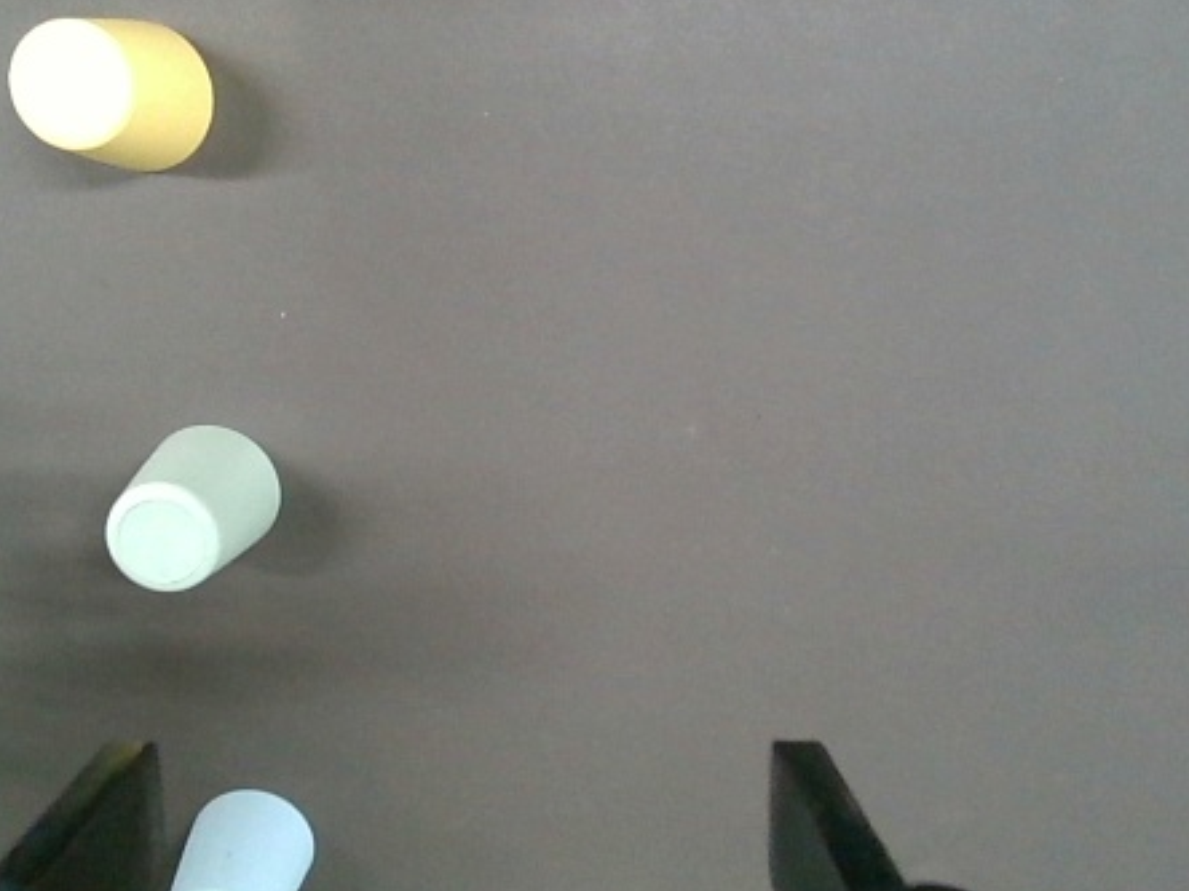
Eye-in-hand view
What's the yellow cup @ (116,89)'s width (cm)? Answer in a sentence.
For the yellow cup @ (116,89), the width is 6.5 centimetres.

